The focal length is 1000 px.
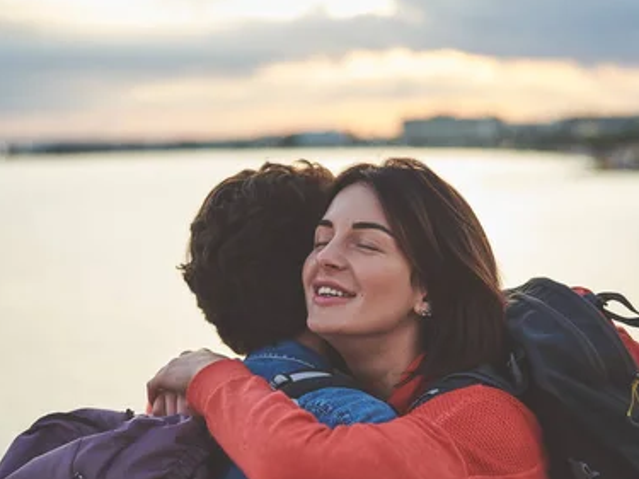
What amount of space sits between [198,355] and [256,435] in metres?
0.46

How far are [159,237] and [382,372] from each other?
33565 mm

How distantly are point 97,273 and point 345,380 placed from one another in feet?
77.0

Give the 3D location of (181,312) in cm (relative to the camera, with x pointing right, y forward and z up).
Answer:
(-251, 1821, -133)

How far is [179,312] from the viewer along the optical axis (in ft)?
59.8

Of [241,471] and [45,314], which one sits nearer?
[241,471]

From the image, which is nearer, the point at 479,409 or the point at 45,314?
the point at 479,409

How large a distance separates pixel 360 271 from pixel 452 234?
0.80 feet

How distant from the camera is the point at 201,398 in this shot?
2.19 meters

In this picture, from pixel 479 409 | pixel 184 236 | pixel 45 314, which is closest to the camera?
pixel 479 409

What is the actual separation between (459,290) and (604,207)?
4676cm

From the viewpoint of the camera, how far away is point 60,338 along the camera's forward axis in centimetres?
1577

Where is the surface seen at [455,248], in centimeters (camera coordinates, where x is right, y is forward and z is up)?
(32, 237, -2)

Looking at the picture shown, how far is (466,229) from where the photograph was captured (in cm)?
240

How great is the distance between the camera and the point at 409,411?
88.7 inches

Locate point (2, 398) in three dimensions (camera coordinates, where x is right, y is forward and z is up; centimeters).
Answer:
(-367, 1163, -184)

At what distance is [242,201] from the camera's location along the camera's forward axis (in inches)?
95.6

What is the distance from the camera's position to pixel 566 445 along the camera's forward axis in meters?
2.15

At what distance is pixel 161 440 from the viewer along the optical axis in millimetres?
2130

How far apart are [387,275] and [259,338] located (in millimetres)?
392

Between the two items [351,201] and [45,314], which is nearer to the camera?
[351,201]

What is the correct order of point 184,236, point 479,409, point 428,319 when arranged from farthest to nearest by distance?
point 184,236 → point 428,319 → point 479,409

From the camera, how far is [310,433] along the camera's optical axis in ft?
6.30
